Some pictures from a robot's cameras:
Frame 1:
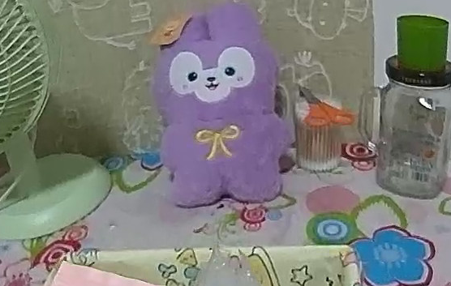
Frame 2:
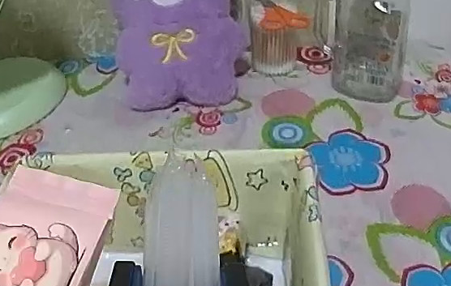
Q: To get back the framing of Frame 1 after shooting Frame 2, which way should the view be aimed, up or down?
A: up
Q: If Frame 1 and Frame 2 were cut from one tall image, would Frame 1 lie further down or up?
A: up
